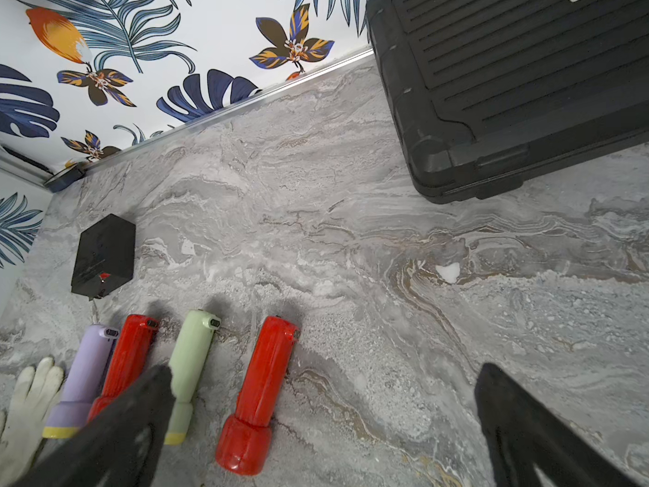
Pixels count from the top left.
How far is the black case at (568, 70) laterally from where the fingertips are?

Right by 7.5 inches

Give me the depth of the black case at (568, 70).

9.7 inches

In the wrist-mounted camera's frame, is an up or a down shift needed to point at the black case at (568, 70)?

Up

